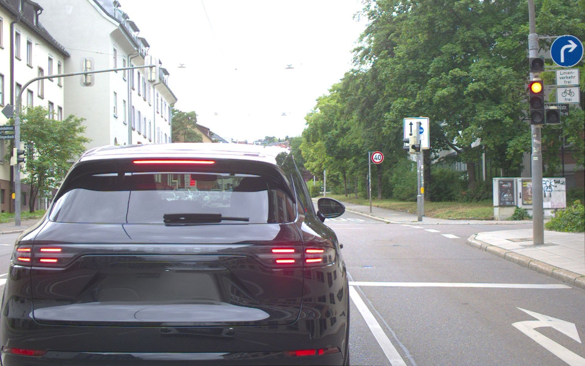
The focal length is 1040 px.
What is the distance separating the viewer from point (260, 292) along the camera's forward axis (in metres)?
5.26

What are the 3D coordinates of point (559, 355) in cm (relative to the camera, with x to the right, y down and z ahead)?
(227, 148, 880)

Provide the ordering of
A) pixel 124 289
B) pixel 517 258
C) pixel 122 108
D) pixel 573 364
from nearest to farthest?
pixel 124 289
pixel 573 364
pixel 517 258
pixel 122 108

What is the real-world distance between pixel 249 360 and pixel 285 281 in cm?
43

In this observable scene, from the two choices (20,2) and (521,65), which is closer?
(521,65)

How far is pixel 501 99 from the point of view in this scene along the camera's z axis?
42927 mm

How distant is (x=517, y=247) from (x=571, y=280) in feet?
15.5

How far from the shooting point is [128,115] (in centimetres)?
7237

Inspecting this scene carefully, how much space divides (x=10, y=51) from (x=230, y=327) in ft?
164

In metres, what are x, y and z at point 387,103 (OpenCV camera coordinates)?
(4.80, -3.71, 51.68)

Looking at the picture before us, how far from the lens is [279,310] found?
215 inches

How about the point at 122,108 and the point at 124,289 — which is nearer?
the point at 124,289

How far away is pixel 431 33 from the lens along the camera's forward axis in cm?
4326

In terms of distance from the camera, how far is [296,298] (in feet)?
17.4

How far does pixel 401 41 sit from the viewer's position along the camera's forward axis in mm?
52185

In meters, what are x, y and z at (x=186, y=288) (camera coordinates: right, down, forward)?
(-0.53, 0.55, 5.30)

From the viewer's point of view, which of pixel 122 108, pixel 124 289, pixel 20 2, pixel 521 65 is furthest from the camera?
pixel 122 108

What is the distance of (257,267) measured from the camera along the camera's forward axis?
5.34 metres

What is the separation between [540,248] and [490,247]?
4.64 ft

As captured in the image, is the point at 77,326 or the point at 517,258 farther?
the point at 517,258

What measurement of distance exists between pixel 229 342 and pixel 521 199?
32.4 meters

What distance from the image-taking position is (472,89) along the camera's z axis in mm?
42130

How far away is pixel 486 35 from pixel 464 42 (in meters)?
1.22
